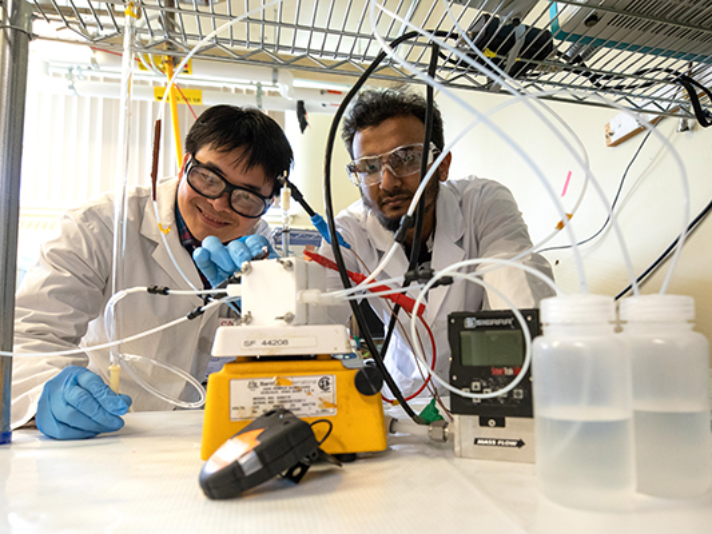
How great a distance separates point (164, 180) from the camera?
5.54 ft

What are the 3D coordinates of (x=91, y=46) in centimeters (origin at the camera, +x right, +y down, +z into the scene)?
(-49, -41, 87)

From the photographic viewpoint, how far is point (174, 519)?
0.44m

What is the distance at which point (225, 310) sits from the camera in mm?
1508

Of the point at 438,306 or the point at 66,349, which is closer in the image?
the point at 66,349

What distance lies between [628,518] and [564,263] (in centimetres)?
151

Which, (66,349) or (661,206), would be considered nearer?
(66,349)

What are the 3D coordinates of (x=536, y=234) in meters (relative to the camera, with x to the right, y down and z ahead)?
(0.76, -0.14, 2.02)

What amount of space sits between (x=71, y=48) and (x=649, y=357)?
2.10m

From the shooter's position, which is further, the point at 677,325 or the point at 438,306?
the point at 438,306

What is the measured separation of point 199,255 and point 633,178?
1304 mm

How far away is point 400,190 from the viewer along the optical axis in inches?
62.5

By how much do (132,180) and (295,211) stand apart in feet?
3.60

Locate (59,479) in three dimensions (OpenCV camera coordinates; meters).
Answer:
(-0.35, 0.25, 0.56)

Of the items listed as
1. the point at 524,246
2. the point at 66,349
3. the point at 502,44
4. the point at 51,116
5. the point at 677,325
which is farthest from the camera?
the point at 51,116

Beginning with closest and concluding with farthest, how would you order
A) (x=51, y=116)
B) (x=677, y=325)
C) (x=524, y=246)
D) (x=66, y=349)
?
(x=677, y=325) < (x=66, y=349) < (x=524, y=246) < (x=51, y=116)

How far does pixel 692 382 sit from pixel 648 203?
114cm

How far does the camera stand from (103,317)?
144 cm

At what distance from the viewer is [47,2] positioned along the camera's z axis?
31.4 inches

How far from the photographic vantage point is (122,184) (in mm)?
989

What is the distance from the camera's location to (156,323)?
1.43 meters

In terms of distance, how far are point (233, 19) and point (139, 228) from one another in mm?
911

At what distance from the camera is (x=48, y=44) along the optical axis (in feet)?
5.85
